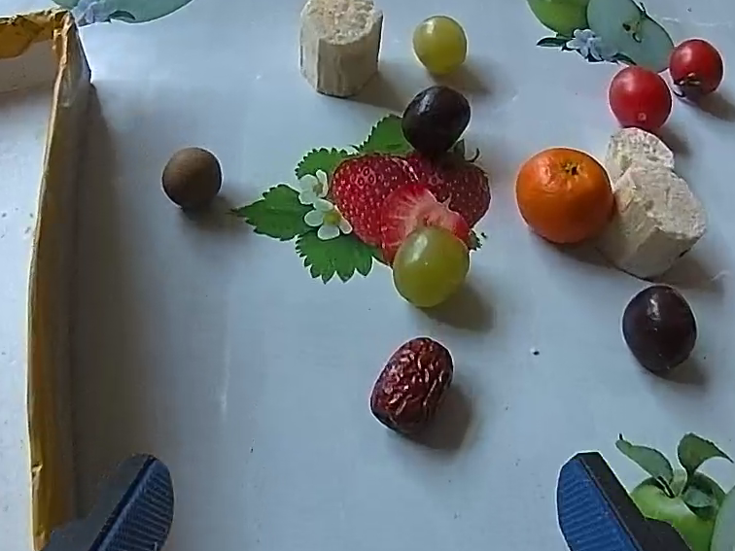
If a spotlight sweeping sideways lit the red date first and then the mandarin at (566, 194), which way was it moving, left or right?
right

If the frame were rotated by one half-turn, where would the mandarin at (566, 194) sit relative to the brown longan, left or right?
left

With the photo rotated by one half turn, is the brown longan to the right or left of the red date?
right

